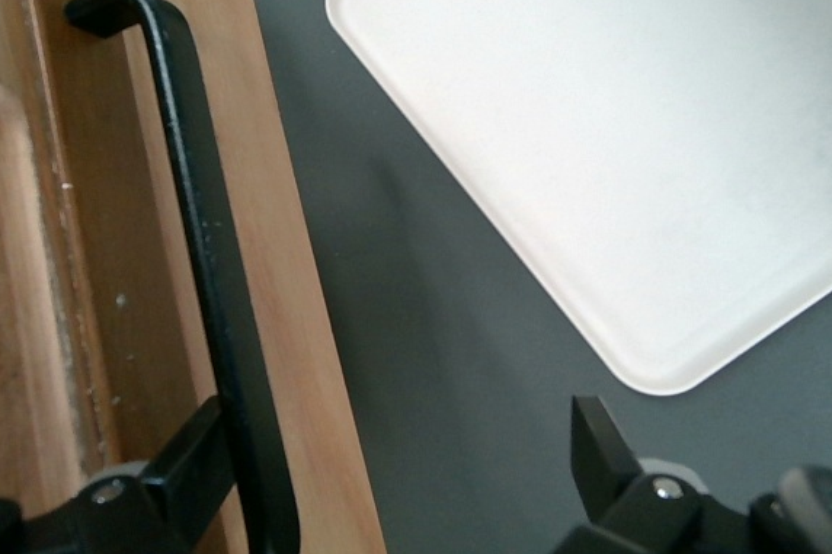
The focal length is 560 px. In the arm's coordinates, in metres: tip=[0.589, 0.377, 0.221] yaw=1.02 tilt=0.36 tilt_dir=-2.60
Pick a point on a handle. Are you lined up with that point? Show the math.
Handle: pixel (117, 7)
Going straight down, the gripper lands at: (535, 300)
Offset right in the picture ≈ -0.080 m
Offset up in the picture ≈ 0.116 m
Picture right, in the arm's axes = (cos(yaw), sin(yaw)) = (cos(1.02), sin(1.02)) = (0.523, 0.852)
Picture up, in the arm's axes = (-sin(yaw), cos(yaw)) = (-0.852, 0.523)
Move = offset right × picture right + offset up × picture up = -0.080 × (0.523, 0.852) + 0.116 × (-0.852, 0.523) = (-0.141, -0.007) m
New position = tip + move = (0.589, 0.377) + (-0.141, -0.007) = (0.448, 0.370) m
Distance to move = √((-0.141)² + (-0.007)²) = 0.141 m
Lined up (within 0.02 m)? 0.141 ≥ 0.02, so no
